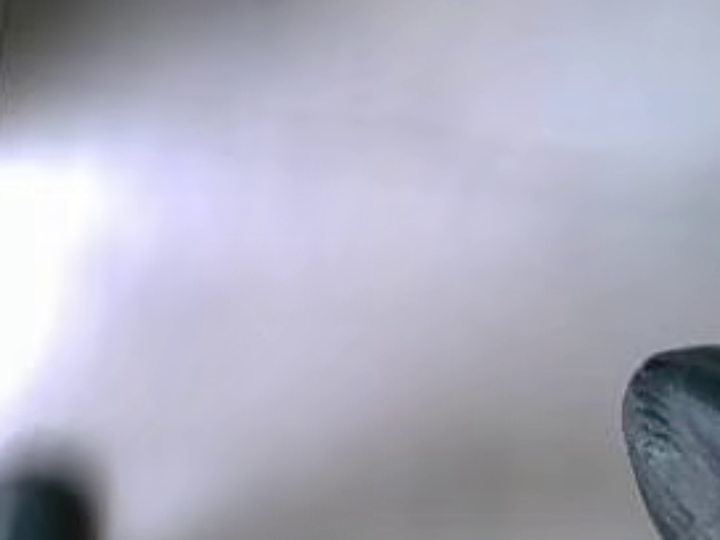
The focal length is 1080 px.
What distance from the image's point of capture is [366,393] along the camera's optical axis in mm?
664

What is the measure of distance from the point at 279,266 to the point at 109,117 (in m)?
0.139

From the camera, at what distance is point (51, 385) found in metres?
0.627

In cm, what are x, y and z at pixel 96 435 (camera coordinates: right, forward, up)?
(-15.8, 63.0, -10.0)

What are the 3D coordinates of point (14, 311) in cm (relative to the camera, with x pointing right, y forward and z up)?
(-20.8, 62.6, -2.5)

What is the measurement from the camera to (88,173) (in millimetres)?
641

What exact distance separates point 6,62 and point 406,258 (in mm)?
275

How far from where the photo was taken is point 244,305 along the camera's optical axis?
2.142ft

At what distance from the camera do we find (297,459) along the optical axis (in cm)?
65.3

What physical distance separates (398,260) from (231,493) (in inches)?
6.92

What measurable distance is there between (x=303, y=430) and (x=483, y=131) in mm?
223

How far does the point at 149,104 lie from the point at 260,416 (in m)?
0.204

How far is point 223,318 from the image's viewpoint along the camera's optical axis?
0.650 m

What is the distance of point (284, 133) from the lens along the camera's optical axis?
0.666 meters

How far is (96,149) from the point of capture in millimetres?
643

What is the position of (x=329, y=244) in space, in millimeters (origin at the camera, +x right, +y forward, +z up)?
(-20, 666, 15)

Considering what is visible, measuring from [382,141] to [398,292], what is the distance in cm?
9.5

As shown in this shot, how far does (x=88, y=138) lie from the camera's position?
64.2 centimetres
